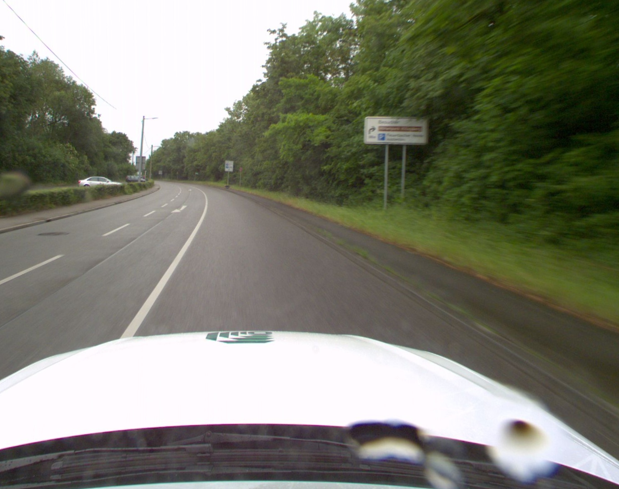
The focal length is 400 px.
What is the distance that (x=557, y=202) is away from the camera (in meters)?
8.89

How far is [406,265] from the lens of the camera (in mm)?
7133

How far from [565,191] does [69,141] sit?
254ft

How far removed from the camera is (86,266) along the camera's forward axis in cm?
682

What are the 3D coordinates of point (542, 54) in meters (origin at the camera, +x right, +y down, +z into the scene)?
(3.51, -2.93, 6.63)

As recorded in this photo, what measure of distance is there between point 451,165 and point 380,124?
4871 mm

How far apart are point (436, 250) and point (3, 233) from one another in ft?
36.5

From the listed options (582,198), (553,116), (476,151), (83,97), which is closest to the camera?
(582,198)

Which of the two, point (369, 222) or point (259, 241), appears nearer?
point (259, 241)

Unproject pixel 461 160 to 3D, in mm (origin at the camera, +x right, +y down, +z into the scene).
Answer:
(3924, -2258, 11499)

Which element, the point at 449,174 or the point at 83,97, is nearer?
the point at 449,174

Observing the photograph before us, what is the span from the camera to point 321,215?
15982mm

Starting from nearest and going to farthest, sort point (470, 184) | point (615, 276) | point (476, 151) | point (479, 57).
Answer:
point (479, 57) → point (615, 276) → point (470, 184) → point (476, 151)

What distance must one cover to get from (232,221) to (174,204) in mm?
10420

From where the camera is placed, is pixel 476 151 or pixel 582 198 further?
pixel 476 151

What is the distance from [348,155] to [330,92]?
5172mm

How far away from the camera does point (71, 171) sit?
5618 centimetres

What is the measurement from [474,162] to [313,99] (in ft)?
44.5

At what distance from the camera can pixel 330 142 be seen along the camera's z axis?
64.2 ft

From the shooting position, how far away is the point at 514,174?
9.63 m

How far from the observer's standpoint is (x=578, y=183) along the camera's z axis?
775 centimetres

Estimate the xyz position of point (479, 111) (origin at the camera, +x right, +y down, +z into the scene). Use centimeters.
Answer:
(456, -366, 1175)

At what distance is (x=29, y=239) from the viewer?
31.1ft
